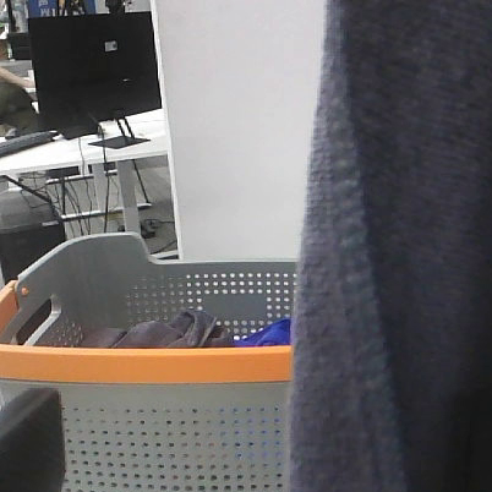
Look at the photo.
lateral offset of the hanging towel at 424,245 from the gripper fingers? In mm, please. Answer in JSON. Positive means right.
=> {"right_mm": 25}
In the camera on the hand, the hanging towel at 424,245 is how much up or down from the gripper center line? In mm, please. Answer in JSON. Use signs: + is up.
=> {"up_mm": 42}
